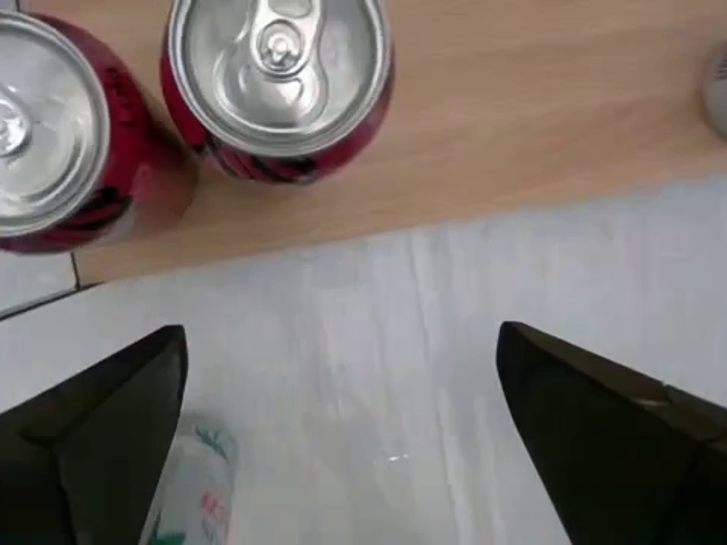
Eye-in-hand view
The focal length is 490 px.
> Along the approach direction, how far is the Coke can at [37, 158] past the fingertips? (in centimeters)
2.7 cm
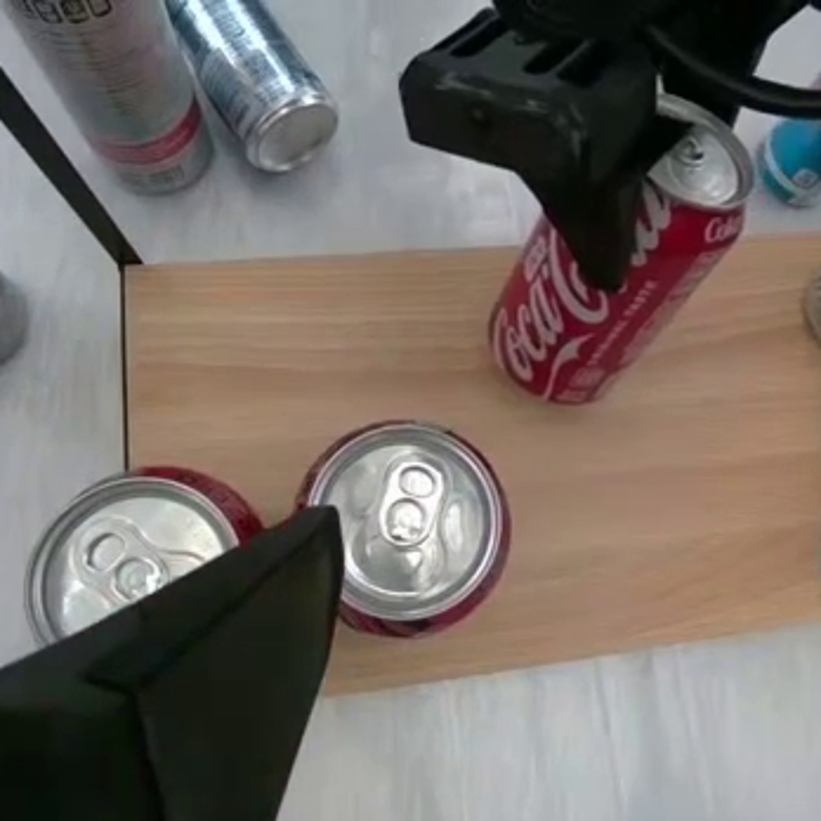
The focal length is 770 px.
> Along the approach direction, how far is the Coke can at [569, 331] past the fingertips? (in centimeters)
18.4 cm
